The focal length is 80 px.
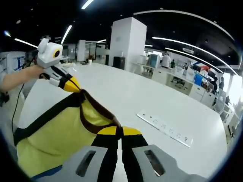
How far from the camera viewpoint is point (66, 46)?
4.557 metres

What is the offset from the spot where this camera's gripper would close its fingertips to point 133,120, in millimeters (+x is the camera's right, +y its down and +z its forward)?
(45, 59, 179)

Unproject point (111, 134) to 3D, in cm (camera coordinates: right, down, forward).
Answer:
(-1.0, 5.0, 8.5)

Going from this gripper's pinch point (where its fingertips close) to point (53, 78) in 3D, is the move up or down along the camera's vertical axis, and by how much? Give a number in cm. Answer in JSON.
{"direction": "up", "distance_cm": 9.4}

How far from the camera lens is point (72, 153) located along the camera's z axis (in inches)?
5.64

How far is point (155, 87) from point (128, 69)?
2.274 m

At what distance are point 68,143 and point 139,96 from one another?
434 millimetres

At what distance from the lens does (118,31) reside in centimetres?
242.1

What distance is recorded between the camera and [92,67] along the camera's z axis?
115.4 cm

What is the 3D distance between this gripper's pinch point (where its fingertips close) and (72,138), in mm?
190

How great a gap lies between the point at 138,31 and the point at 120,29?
2.252ft

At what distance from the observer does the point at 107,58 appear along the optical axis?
329.1 cm

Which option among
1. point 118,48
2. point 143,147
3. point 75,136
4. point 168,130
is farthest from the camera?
point 118,48

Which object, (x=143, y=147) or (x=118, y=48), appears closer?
(x=143, y=147)

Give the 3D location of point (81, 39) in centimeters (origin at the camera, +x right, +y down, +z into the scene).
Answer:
(-294.0, -410.9, 477.2)

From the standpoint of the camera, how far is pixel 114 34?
2610 mm

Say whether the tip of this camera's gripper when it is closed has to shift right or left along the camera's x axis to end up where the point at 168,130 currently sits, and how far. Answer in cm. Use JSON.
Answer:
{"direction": "right", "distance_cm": 18.6}

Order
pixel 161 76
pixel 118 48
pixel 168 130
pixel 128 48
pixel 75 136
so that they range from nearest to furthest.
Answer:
pixel 75 136 < pixel 168 130 < pixel 161 76 < pixel 128 48 < pixel 118 48

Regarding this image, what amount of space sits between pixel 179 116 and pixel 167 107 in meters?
0.096

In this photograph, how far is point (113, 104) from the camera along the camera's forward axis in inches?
15.37

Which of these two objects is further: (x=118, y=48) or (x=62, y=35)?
(x=62, y=35)

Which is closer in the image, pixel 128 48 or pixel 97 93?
pixel 97 93

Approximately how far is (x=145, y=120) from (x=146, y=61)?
7.807 ft

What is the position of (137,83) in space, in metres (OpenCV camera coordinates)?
(0.160, -0.075, 0.695)

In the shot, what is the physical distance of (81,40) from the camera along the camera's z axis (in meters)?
4.871

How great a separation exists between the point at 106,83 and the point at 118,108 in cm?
31.9

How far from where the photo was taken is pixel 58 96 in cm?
38.8
